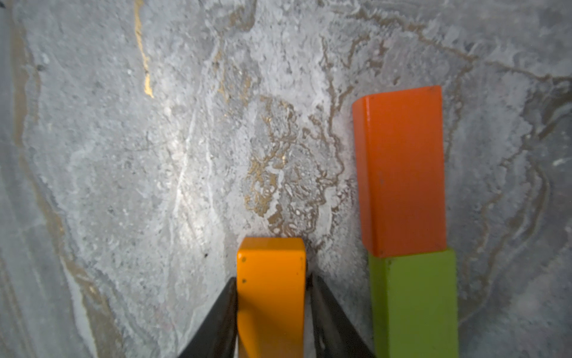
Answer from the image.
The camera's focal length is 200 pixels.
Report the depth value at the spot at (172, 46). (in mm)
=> 84mm.
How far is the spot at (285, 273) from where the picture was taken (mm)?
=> 79mm.
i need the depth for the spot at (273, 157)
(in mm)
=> 89mm.
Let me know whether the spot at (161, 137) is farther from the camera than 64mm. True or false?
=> True.
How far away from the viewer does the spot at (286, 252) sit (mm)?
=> 80mm.
